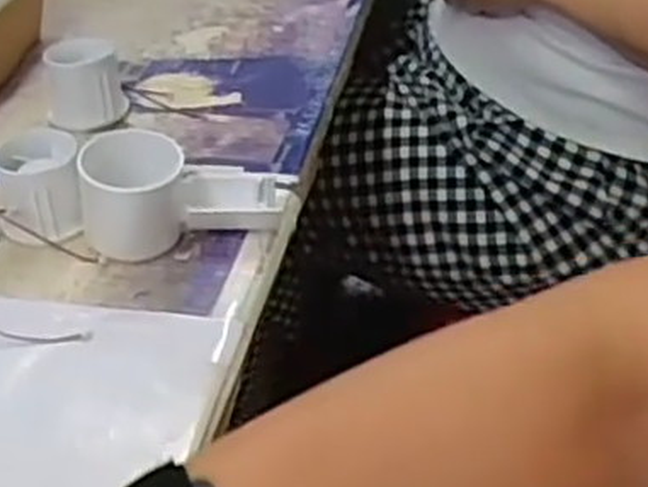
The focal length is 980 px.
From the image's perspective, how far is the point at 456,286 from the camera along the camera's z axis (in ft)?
2.826

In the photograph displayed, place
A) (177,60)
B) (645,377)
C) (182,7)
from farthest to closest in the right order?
(182,7) → (177,60) → (645,377)

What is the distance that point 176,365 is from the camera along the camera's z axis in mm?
491

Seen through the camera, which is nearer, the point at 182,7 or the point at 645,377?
the point at 645,377

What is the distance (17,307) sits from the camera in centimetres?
52.4

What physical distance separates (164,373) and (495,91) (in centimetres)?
45.6

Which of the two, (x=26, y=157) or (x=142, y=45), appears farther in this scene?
(x=142, y=45)

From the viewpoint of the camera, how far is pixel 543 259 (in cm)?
81.8

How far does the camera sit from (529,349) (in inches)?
13.13

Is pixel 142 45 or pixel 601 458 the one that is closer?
pixel 601 458

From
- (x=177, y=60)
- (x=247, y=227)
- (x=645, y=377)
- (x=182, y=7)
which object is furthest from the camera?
(x=182, y=7)

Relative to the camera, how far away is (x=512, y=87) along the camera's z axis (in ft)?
2.720

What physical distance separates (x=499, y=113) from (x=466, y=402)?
0.526m

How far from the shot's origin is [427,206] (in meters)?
0.835

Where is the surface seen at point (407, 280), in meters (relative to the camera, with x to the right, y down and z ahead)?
(0.072, 0.031, 0.886)

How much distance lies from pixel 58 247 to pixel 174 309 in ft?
0.313

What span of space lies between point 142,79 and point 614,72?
0.370 metres

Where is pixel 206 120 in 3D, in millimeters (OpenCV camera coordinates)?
(-82, -87, 684)

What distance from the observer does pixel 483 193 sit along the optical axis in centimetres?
81.8

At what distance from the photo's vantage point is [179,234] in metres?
0.572

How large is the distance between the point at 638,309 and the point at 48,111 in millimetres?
493

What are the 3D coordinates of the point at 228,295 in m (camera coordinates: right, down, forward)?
(-0.051, 0.027, 0.523)

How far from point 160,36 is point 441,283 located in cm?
32.0
